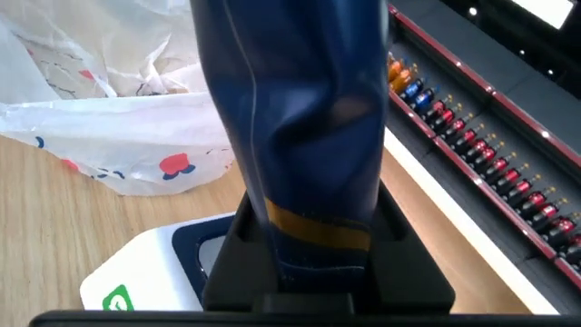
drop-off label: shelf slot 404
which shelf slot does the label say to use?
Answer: the label says shelf slot 404.
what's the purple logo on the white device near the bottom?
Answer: the logo on the white device is actually green, not purple.
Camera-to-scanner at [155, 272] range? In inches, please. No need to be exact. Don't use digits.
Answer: Five inches.
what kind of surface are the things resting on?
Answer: they're on a light wood-look counter or tabletop.
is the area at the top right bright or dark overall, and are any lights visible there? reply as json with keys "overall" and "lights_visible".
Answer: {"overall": "dark", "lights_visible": true}
